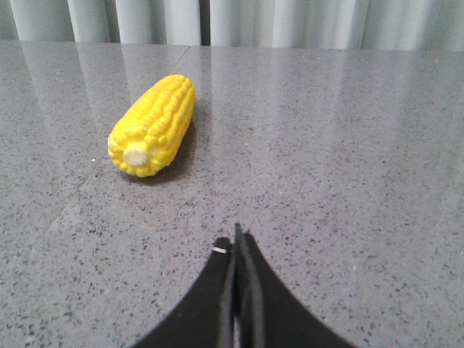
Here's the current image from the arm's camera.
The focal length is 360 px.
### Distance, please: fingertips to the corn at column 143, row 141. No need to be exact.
0.16 m

